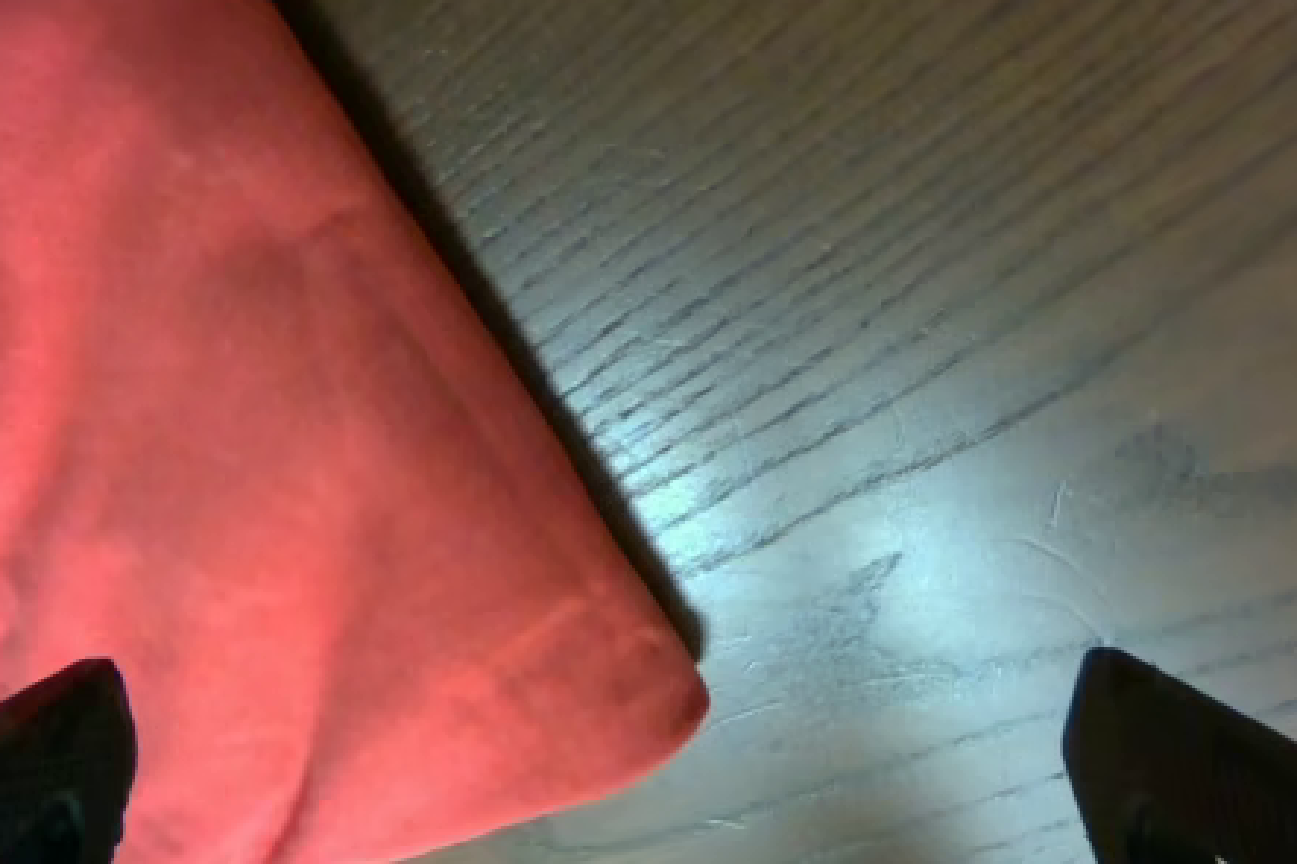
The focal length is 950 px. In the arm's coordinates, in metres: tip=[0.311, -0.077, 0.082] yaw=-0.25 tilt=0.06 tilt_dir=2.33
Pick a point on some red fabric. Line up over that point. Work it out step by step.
Red fabric: at (103, 414)
Where the gripper would land: (617, 376)
Gap right in the image ≈ -0.100 m
Gap up in the image ≈ -0.009 m
Image right, in the arm's axes = (cos(yaw), sin(yaw)) = (cos(-0.25), sin(-0.25)) = (0.969, -0.247)
Image up, in the arm's axes = (-sin(yaw), cos(yaw)) = (0.247, 0.969)
Move = gap right × image right + gap up × image up = -0.100 × (0.969, -0.247) + (-0.009) × (0.247, 0.969) = (-0.099, 0.016) m
Target = tip + move = (0.311, -0.077) + (-0.099, 0.016) = (0.212, -0.061) m
Length of the move = √((-0.099)² + 0.016²) = 0.100 m
Already lined up (within 0.02 m)? 0.100 ≥ 0.02, so no
